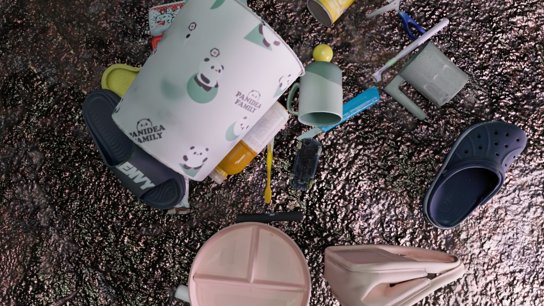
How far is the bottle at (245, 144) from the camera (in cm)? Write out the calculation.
Edges: (284, 108), (216, 182)
Actual size ≈ 19.2 cm
Size in the image = √((284 - 216)² + (182 - 108)²) = 100 px
Focal length ≈ 390 px
Distance from the camera = focal length × actual size / size in the image = 390 × 19.2 / 100 = 74.9 cm
